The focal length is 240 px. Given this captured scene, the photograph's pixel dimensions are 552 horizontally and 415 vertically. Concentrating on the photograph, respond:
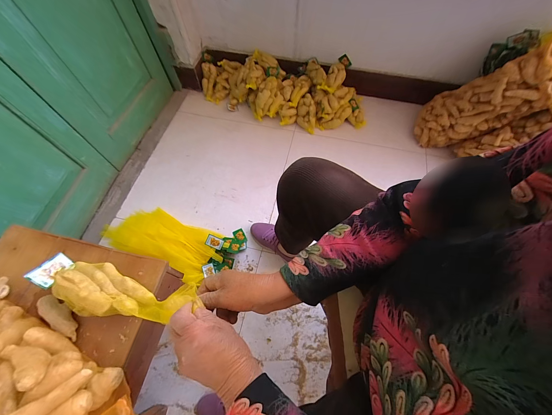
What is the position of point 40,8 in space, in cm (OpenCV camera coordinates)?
(-64.6, -54.6, 65.2)

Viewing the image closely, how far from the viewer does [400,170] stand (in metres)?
1.079

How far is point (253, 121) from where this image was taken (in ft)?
3.819

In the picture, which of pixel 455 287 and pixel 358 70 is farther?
pixel 358 70

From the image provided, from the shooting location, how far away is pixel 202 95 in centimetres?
122.7

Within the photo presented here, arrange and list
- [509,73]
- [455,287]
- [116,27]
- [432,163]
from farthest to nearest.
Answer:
[432,163], [116,27], [509,73], [455,287]

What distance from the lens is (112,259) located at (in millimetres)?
456

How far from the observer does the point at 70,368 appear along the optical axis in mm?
337

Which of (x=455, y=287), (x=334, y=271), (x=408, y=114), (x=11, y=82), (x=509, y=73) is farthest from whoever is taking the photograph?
(x=408, y=114)

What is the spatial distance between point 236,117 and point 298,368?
1.054 metres

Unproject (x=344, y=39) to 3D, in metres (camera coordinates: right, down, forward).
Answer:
(0.349, -0.853, 1.207)

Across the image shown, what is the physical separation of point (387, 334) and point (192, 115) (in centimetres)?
121.5

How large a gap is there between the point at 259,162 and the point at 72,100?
0.682m

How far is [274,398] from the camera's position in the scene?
0.867ft

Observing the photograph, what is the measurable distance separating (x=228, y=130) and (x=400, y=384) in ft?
3.702

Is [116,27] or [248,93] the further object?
[248,93]

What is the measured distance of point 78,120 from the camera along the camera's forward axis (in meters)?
0.818

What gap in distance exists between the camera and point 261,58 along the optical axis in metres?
1.143

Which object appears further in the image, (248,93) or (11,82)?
(248,93)

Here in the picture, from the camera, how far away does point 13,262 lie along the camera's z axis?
0.465 m

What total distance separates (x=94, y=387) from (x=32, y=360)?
0.089m

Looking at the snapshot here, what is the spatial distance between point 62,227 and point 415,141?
144.3cm

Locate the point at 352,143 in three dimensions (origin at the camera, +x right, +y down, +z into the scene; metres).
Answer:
(0.356, -0.298, 1.112)
